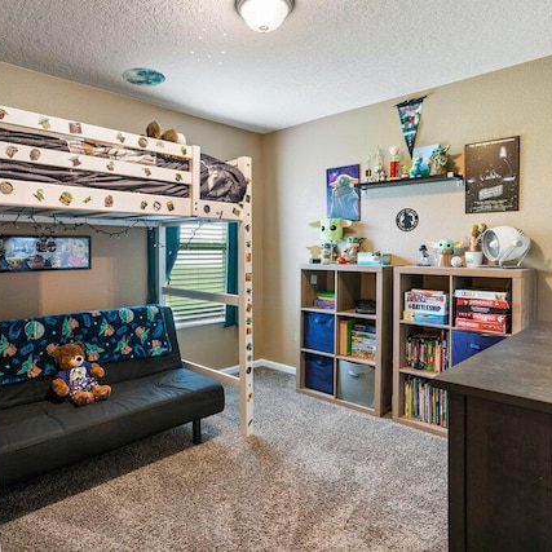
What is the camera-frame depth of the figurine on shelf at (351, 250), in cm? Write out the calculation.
Edge pixels: (351, 235), (351, 263)
Real size across the line of sight ≈ 24.6 cm
Size in the image = 263 - 235 = 28 px
Focal length ≈ 410 px
Distance = focal length · real size / size in the image = 410 · 24.6 / 28 = 360.2 cm
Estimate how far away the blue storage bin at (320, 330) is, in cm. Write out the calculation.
Edge pixels: (319, 312), (319, 351)
Real size across the line of sight ≈ 33.8 cm
Size in the image = 351 - 312 = 39 px
Distance = focal length · real size / size in the image = 410 · 33.8 / 39 = 355.3 cm
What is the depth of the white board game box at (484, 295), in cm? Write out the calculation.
Edge pixels: (454, 293), (508, 296)
Real size across the line of sight ≈ 36.0 cm
Size in the image = √((508 - 454)² + (296 - 293)²) = 54 px
Distance = focal length · real size / size in the image = 410 · 36.0 / 54 = 273.3 cm
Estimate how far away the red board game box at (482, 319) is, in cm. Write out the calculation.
Edge pixels: (458, 315), (506, 320)
Real size across the line of sight ≈ 31.8 cm
Size in the image = √((506 - 458)² + (320 - 315)²) = 48 px
Distance = focal length · real size / size in the image = 410 · 31.8 / 48 = 271.6 cm
